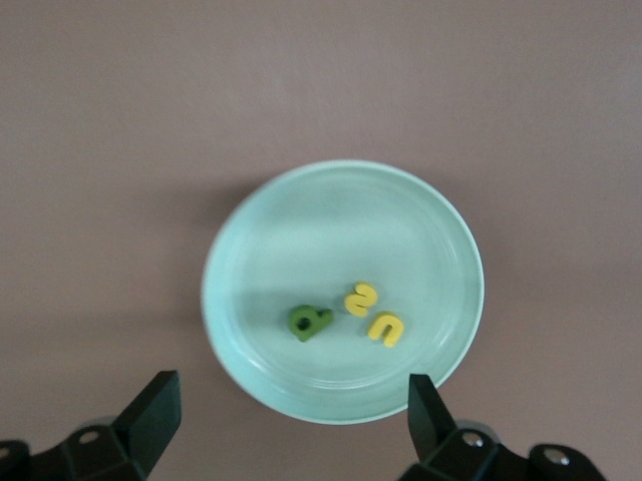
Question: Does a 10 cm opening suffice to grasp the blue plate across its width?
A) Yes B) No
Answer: B) No

